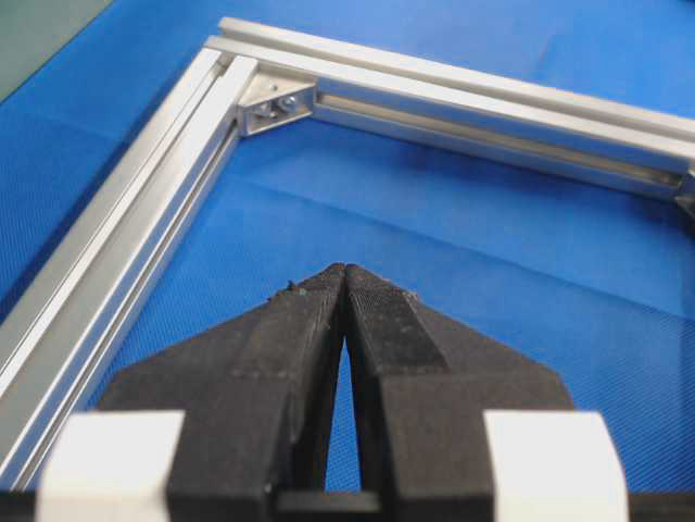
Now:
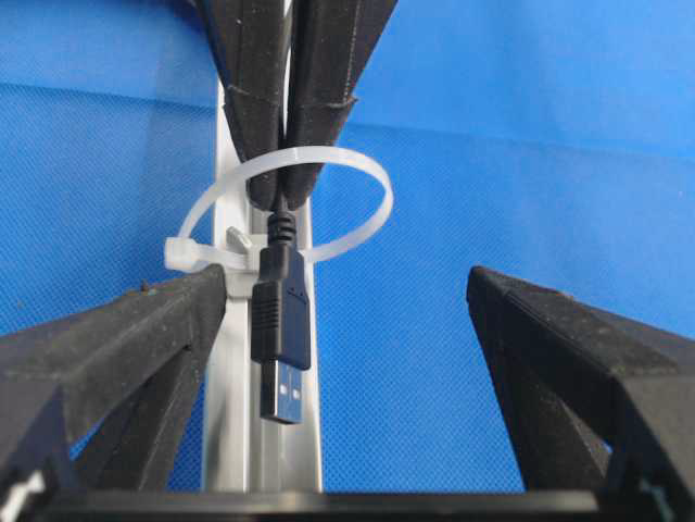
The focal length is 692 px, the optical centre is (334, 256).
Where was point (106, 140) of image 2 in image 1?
[646, 347]
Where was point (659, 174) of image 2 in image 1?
out of view
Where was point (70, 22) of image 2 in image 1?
[600, 230]
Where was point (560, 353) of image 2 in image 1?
on the gripper
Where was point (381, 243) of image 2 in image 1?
out of view
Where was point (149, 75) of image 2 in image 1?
[674, 292]
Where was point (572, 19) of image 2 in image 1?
out of view
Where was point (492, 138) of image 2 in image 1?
out of view
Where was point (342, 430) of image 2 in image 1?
out of view
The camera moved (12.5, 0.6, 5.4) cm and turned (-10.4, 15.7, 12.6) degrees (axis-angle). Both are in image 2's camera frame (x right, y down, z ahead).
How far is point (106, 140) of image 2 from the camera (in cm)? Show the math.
In image 1: (646, 347)
Lens distortion: small
Without the rotation = (646, 347) rotated by (10.4, -15.7, -12.6) degrees = (437, 174)
Parallax in x = 437 − 106 = 331 px
Pixels from centre = 437 − 334 = 103 px
Depth = (focal length × move right − pixels from centre × move ahead) ÷ parallax = (692 × 12.5 − 103 × 5.4) ÷ 331 = (8650 − 556.2) ÷ 331 = 8093.8 ÷ 331 = 24.5 cm
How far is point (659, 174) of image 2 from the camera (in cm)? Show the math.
In image 1: out of view, so can't triangulate
Depth by eye ≈ 28.3 cm
